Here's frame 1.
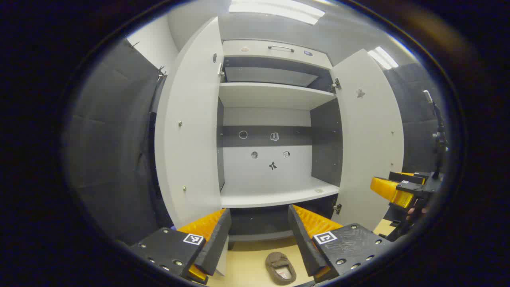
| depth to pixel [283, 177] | 0.62 meters. |
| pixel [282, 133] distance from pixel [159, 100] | 0.57 meters. |
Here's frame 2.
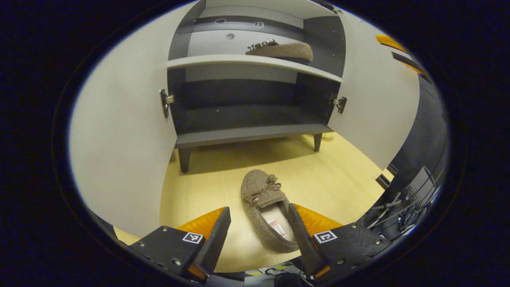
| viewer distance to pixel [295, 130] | 0.35 meters. |
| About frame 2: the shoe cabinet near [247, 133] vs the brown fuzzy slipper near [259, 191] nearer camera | The brown fuzzy slipper. |
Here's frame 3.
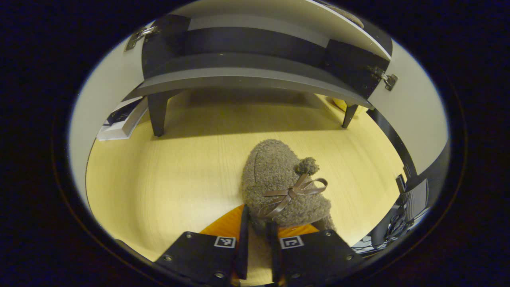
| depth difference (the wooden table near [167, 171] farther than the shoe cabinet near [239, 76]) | 0.03 meters. |
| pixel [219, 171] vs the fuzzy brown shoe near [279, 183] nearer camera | The fuzzy brown shoe near [279, 183]. |
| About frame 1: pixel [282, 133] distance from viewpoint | 0.62 meters. |
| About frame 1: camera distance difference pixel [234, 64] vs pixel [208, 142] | 0.21 meters. |
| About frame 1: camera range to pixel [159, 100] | 0.11 meters. |
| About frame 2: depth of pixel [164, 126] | 0.19 meters. |
